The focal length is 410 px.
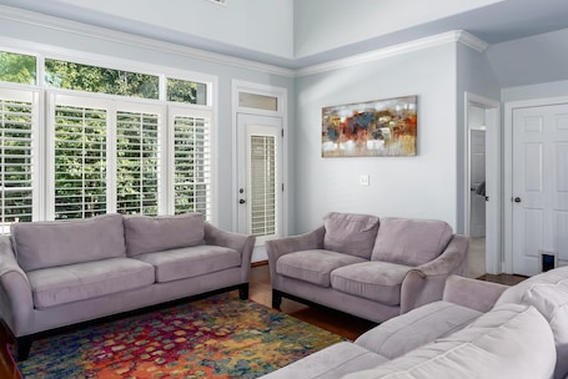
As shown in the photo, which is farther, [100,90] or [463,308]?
[100,90]

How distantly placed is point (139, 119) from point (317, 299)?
103 inches

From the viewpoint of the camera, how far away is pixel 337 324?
138 inches

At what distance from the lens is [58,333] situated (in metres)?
3.04

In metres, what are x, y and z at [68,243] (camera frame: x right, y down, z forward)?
(-1.83, 0.46, 3.49)

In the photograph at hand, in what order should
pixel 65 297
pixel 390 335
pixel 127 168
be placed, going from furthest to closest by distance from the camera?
pixel 127 168 → pixel 65 297 → pixel 390 335

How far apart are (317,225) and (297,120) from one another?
1495 millimetres

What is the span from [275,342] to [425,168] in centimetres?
247

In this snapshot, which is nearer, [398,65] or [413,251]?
[413,251]

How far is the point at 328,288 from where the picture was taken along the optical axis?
11.5 ft

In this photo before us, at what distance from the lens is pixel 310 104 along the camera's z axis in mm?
5633

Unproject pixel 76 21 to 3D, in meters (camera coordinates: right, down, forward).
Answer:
(-1.98, -1.61, 3.89)

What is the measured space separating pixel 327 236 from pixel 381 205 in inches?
38.1

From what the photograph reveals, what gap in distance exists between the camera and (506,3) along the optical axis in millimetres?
3479

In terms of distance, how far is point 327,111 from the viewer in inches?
211

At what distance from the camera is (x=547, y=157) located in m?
4.78

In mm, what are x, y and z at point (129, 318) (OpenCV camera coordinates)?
(-1354, 1125, 3623)

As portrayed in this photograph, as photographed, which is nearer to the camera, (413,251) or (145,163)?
(413,251)

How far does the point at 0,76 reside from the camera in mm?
3544

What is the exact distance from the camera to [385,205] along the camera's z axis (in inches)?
189

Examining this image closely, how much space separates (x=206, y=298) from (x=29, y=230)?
5.46 feet

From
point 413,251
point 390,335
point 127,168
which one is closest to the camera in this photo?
point 390,335

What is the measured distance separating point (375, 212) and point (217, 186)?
1910 mm
